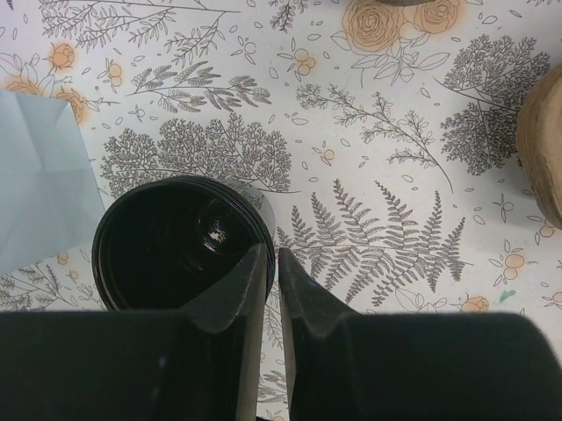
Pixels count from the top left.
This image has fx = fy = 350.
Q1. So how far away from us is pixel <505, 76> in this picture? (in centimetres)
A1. about 22.5 cm

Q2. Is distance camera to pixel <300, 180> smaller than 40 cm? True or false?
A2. true

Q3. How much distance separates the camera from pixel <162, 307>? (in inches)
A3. about 7.4 in

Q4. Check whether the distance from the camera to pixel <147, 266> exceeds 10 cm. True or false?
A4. true

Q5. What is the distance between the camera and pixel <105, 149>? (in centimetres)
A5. about 27.7 cm

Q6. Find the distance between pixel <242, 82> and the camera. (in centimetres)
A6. about 25.1 cm

